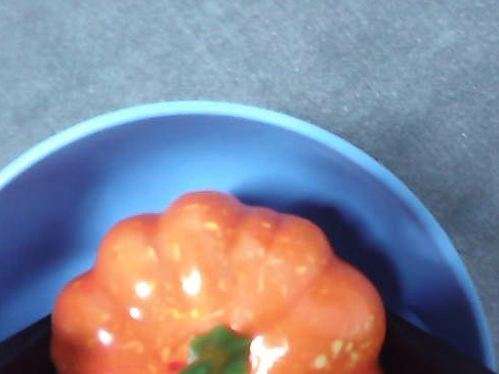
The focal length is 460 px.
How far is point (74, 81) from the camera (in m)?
0.165
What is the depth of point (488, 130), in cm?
16.4
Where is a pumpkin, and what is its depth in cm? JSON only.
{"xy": [220, 355], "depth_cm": 9.0}
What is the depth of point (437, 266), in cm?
11.0
